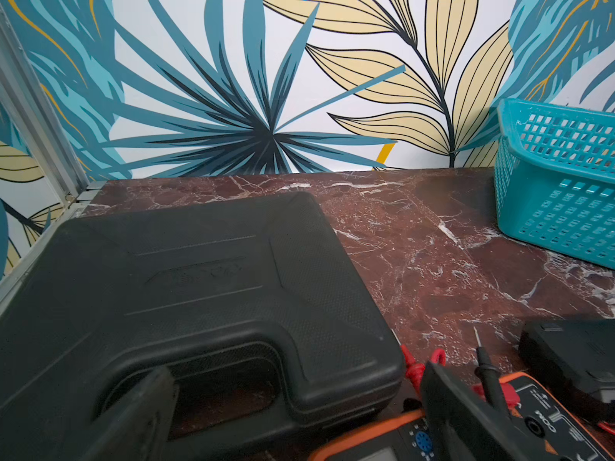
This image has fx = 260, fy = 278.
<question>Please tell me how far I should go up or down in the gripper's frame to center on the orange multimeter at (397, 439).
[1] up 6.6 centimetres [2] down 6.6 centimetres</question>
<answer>2</answer>
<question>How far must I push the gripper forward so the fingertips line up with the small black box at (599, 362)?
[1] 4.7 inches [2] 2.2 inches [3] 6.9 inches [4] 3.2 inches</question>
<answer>2</answer>
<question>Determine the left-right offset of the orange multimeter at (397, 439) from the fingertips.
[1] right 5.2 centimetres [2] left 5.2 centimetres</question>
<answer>1</answer>
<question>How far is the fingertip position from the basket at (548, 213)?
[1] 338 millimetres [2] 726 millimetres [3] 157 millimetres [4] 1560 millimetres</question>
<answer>1</answer>
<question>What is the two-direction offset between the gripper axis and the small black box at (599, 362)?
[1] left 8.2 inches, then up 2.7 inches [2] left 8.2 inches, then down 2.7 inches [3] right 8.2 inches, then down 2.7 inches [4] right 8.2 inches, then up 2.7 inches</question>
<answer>3</answer>
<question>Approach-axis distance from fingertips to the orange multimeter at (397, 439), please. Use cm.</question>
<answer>1.2 centimetres</answer>
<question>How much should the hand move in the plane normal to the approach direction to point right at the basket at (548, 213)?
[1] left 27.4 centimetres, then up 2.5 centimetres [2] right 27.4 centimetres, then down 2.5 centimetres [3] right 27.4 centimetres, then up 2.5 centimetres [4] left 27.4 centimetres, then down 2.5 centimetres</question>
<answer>2</answer>
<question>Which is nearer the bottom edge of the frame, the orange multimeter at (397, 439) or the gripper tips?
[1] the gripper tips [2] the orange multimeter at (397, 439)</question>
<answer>2</answer>
